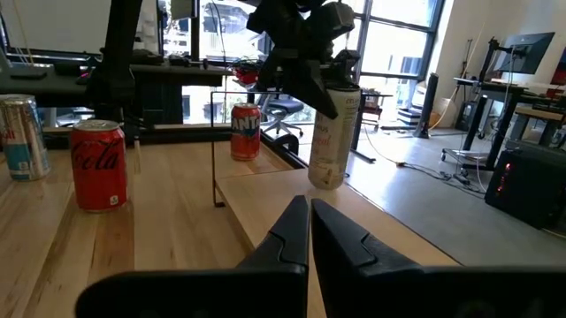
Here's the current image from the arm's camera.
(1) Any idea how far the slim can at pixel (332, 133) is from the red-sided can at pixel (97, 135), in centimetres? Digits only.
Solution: 31.1
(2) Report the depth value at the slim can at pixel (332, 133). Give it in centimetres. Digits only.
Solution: 39.1
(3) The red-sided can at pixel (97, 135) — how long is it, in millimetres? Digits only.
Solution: 127
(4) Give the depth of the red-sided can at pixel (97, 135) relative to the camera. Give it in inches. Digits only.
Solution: 14.6
